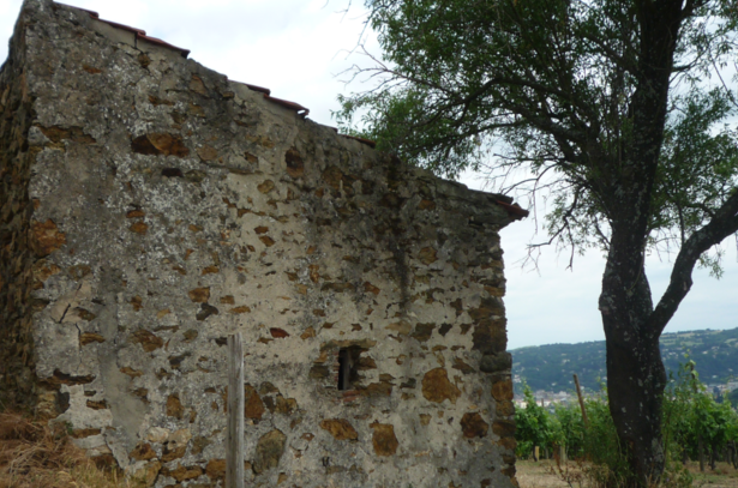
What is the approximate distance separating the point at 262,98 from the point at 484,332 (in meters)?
3.45

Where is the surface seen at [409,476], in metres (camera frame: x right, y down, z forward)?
(0.40, 2.29, 6.41)

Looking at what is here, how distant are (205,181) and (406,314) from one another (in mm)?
2482

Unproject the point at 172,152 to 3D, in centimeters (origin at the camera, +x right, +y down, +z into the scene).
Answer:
(-171, -79, 553)

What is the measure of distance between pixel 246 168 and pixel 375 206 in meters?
1.50

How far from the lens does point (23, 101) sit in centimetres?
513

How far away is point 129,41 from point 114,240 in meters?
1.76

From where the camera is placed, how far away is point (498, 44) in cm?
756

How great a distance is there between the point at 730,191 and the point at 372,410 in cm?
514

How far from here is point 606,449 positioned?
6.97 m

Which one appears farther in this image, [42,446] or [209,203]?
[209,203]

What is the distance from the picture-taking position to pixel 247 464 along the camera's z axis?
5476 millimetres

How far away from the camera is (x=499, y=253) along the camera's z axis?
7460 millimetres

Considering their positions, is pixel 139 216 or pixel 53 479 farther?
pixel 139 216

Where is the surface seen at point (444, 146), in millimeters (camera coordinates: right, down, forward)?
(928, -1200, 7995)

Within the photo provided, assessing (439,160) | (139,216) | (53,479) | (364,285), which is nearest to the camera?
(53,479)

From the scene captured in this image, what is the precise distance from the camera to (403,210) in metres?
6.94

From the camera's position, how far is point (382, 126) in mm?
8300

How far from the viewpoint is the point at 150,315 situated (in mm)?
5215

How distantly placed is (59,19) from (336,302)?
136 inches

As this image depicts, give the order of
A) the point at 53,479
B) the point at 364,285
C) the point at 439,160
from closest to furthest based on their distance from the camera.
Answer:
the point at 53,479 → the point at 364,285 → the point at 439,160

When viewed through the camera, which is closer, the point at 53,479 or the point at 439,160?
the point at 53,479

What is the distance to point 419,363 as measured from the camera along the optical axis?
6.71 m
